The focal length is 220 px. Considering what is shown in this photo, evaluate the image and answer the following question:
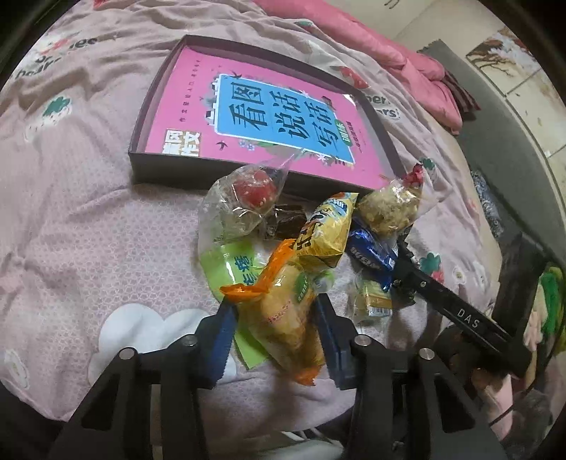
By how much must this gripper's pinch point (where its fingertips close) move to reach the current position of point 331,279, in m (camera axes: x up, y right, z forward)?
(0.005, 0.043, 0.041)

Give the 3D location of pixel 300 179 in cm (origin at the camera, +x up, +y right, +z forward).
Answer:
(4.7, 1.6, 15.9)

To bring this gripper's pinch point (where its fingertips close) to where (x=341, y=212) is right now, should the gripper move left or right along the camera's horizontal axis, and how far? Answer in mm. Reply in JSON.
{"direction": "right", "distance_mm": 41}

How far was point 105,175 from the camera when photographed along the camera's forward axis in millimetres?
111

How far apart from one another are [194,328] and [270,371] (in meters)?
0.059

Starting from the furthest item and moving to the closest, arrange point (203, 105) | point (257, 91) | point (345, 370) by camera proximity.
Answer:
point (257, 91) → point (203, 105) → point (345, 370)

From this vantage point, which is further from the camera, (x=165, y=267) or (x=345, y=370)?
(x=165, y=267)

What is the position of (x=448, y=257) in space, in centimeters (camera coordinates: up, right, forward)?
(-2.4, 28.4, 28.5)

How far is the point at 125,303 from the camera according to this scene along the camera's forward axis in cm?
10.1

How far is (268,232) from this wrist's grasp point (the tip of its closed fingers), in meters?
0.047

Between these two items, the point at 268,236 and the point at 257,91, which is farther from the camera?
the point at 257,91

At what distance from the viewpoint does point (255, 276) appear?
0.458 ft

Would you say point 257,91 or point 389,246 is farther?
point 257,91

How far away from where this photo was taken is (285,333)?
0.360ft

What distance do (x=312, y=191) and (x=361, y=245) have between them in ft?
0.203

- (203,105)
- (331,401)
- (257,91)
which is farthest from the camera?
(257,91)

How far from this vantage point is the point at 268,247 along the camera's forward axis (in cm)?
15.4

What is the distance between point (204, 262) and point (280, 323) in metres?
0.062

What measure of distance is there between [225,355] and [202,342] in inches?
0.58

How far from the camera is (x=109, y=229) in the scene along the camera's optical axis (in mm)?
107

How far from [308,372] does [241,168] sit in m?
0.129

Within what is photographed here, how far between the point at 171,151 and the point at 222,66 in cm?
16.4

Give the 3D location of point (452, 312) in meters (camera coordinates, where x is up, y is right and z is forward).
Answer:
(-0.053, 0.132, 0.119)

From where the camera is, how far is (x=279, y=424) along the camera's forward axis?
0.126 metres

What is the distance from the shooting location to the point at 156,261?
0.119 metres

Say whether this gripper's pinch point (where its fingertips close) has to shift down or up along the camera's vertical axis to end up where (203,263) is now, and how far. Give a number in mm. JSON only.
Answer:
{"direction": "up", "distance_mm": 22}

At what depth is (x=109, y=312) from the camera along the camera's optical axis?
0.094 meters
